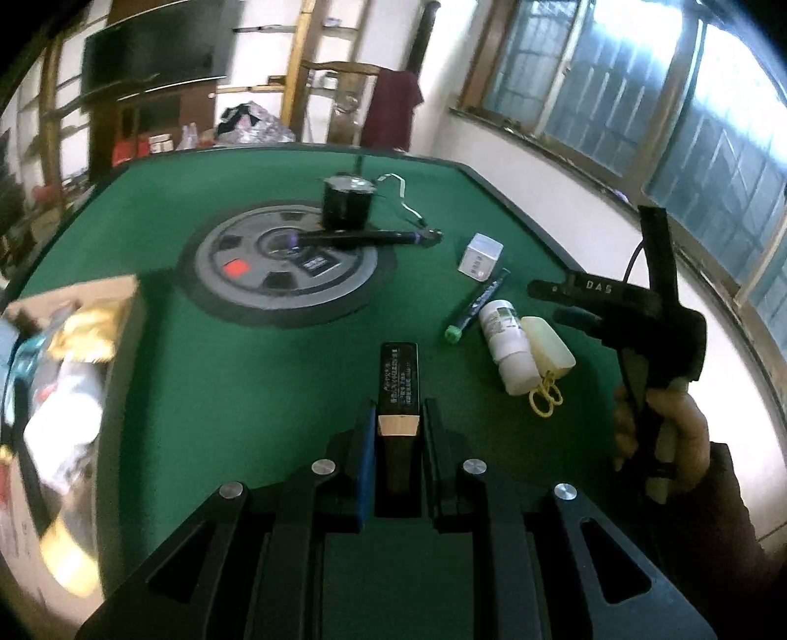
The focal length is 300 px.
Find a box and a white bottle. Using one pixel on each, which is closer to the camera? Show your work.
Box: at (482, 254), depth ~ 30.6 cm
White bottle: at (509, 347), depth ~ 22.1 cm
Comparison: 22.1 < 30.6
Answer: white bottle
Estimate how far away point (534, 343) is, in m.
0.237
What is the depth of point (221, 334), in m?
0.200
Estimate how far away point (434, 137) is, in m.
1.738
